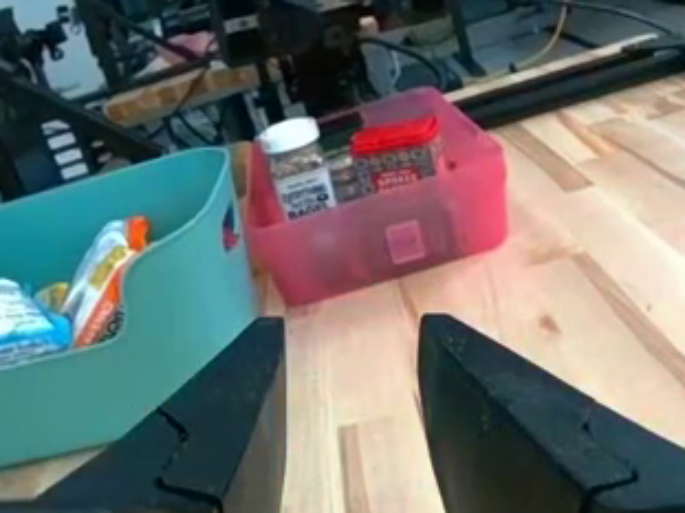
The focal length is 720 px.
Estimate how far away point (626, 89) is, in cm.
73.7
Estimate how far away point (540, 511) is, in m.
0.072
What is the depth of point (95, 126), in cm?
74.1
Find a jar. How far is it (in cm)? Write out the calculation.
Location: (289, 142)
Opposite edges: (272, 176), (324, 158)
Size in pixels = √((324 − 272)² + (176 − 158)²) = 55 px
Real size ≈ 4.1 cm
Distance = focal length × real size / size in pixels = 720 × 4.1 / 55 = 53.7 cm
